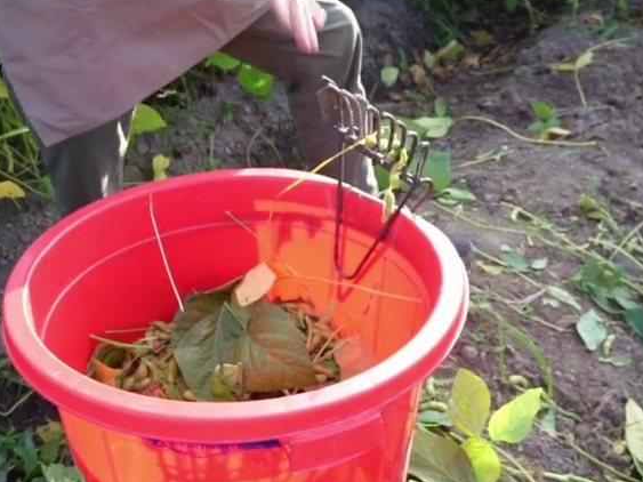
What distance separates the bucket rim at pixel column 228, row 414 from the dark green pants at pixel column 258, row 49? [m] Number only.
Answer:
0.64
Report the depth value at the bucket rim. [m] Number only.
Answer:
1.06
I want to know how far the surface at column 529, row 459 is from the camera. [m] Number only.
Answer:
1.60
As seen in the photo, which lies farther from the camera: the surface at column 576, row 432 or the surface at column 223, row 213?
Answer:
surface at column 576, row 432
